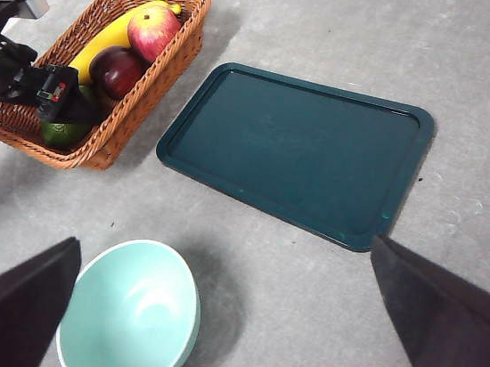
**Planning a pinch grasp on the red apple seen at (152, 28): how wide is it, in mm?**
66 mm

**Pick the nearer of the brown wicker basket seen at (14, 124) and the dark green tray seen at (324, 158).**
the dark green tray

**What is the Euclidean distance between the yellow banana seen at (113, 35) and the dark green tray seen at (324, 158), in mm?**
341 mm

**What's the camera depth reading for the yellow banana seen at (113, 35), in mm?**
556 mm

